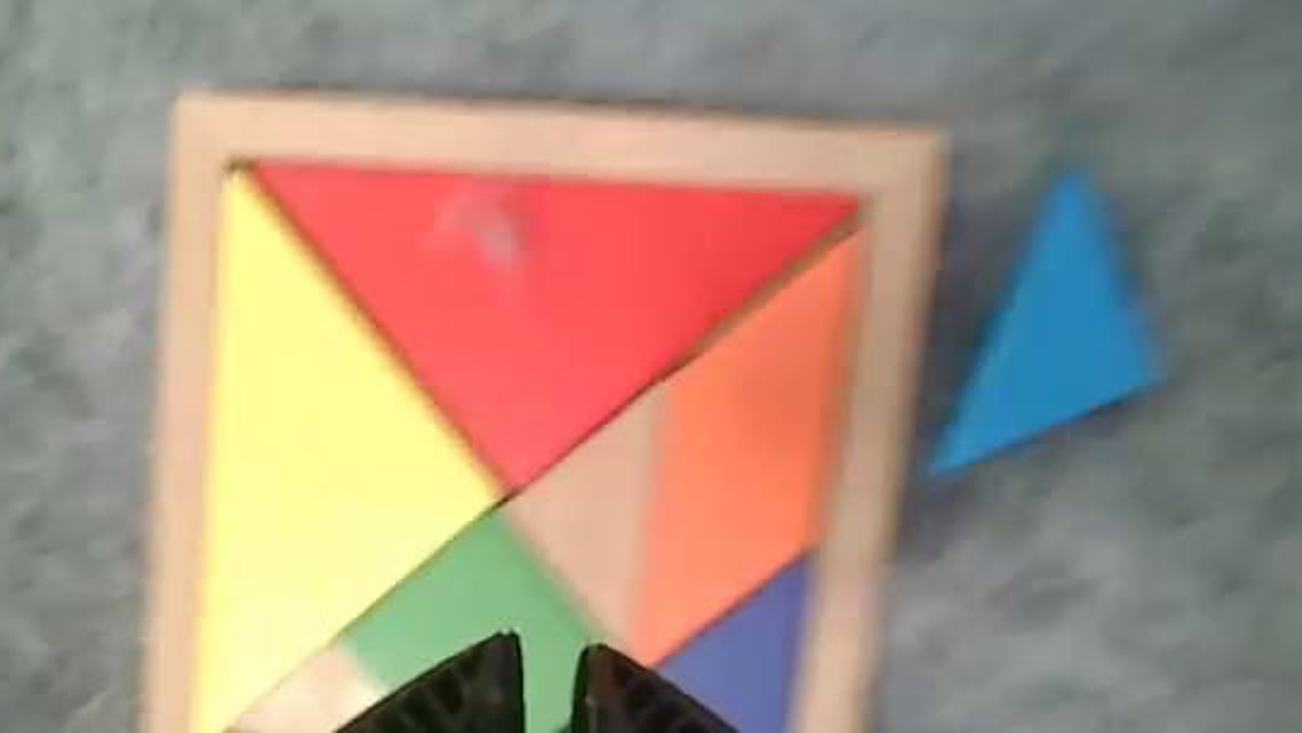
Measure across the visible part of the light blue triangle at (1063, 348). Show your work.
Actual span ≈ 2.4 cm
Edges: (994, 318), (1146, 385)
Span in the image = √((1146 − 994)² + (385 − 318)²) = 166 px
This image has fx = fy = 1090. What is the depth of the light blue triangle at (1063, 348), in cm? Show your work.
Distance = focal length × actual span / span in the image = 1090 × 2.4 / 166 = 15.8 cm
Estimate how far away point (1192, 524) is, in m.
0.170
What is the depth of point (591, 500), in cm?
17.4
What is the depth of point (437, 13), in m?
0.177
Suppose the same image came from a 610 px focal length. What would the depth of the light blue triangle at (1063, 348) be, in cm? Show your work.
Distance = focal length × actual span / span in the image = 610 × 2.4 / 166 = 8.8 cm
